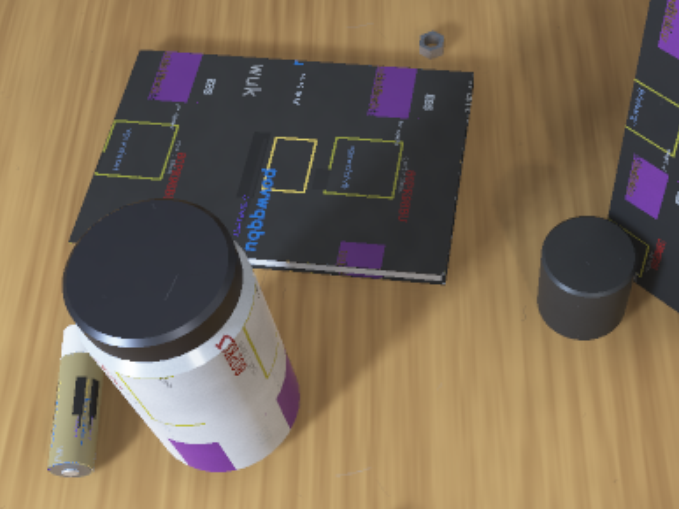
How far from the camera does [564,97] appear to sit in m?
0.499

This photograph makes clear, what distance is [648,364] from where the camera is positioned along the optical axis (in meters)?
0.415

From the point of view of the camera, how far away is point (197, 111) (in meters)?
0.511

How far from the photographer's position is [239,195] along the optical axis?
48.0cm

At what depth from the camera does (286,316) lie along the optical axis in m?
0.452

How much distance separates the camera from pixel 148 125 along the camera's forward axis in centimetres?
51.0

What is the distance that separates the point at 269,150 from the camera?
1.615 ft

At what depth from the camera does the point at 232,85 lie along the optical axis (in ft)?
1.700

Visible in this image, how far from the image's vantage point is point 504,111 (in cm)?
49.9
